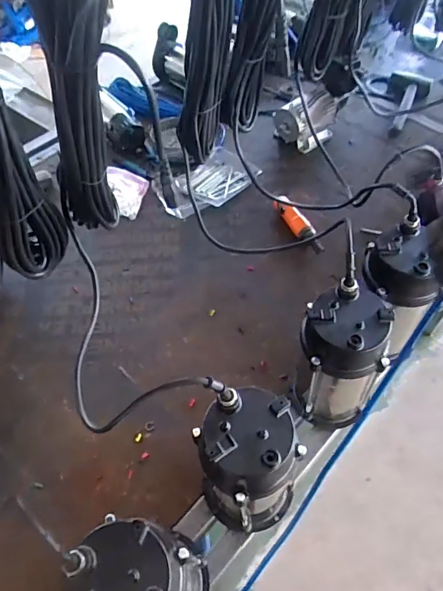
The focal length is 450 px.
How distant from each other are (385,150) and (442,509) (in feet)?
3.678

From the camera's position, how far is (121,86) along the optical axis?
1.339m

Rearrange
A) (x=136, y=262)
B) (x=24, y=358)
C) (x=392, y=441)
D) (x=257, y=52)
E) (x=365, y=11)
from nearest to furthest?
(x=257, y=52) < (x=365, y=11) < (x=24, y=358) < (x=136, y=262) < (x=392, y=441)

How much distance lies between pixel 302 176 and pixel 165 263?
16.55 inches

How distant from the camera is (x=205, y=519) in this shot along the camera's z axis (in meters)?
0.703

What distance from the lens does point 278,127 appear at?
1202 mm

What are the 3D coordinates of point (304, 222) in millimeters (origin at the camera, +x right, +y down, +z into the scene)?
(190, -167, 1029)

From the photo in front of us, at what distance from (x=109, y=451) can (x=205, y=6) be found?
67.6cm

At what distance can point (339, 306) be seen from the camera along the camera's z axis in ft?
2.055

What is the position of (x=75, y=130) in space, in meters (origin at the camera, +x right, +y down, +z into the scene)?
(-0.155, -0.175, 0.480)

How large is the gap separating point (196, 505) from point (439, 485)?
1.088 meters

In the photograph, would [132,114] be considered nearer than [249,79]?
No

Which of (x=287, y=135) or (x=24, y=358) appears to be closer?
(x=24, y=358)

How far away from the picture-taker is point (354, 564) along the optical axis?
52.51 inches

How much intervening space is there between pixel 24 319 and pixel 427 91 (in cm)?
128.2

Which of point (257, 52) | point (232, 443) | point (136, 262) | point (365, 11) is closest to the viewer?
point (232, 443)

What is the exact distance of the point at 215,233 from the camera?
1068 mm

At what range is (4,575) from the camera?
642mm

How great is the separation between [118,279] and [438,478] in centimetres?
122.8

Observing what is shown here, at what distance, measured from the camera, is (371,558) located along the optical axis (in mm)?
1340

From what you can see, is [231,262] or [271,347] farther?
[231,262]

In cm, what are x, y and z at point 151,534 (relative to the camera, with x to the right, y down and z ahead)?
(-7.5, 25.4, 47.4)

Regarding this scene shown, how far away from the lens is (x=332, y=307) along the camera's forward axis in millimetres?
625
